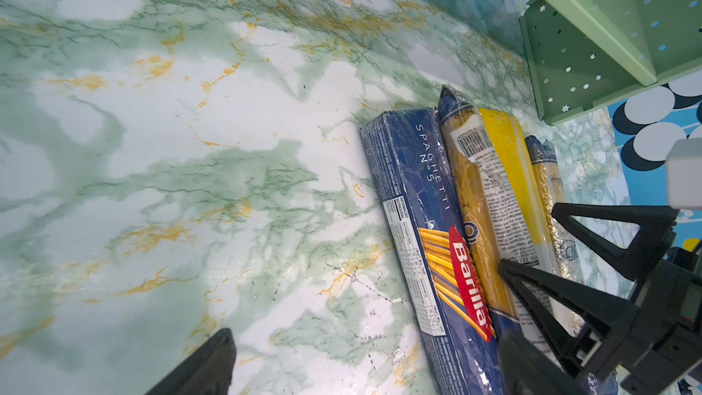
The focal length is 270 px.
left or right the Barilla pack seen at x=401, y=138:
Right
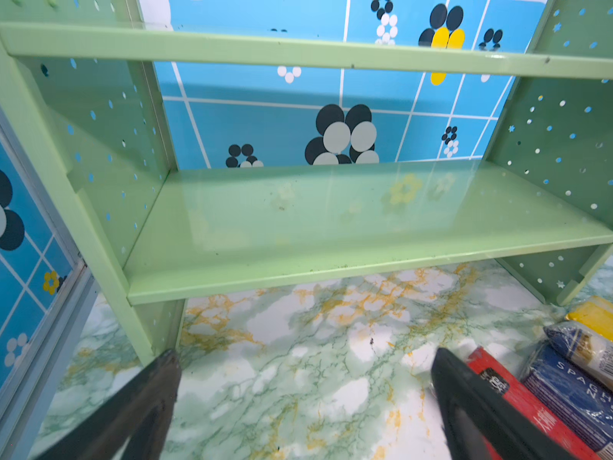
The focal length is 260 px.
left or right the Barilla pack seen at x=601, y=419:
Right
